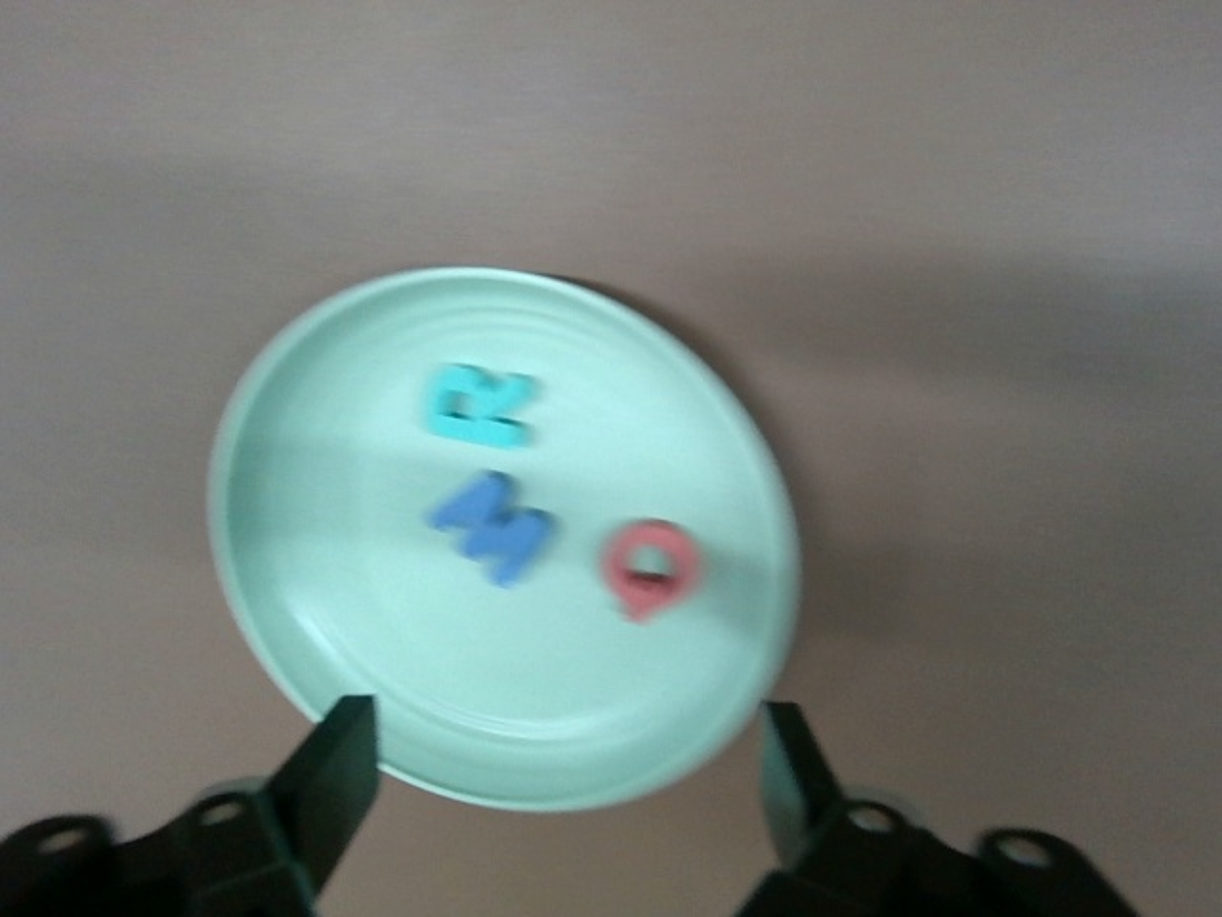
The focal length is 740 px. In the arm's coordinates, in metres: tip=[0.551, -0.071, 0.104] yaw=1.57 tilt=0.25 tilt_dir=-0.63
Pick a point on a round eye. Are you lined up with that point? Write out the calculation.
Round eye: pixel (650, 566)
Going straight down, the gripper lands at: (628, 562)
Error right in the image ≈ 0.007 m
Error up in the image ≈ -0.002 m
Image right, in the arm's axes = (cos(yaw), sin(yaw)) = (cos(1.57), sin(1.57)) = (0.001, 1.000)
Image up, in the arm's axes = (-sin(yaw), cos(yaw)) = (-1.000, 0.001)
Move = error right · image right + error up · image up = 0.007 · (0.001, 1.000) + (-0.002) · (-1.000, 0.001) = (0.002, 0.007) m
Target = tip + move = (0.551, -0.071) + (0.002, 0.007) = (0.553, -0.064) m
Distance to move = √(0.002² + 0.007²) = 0.007 m
Lined up (within 0.02 m)? 0.007 < 0.02, so yes
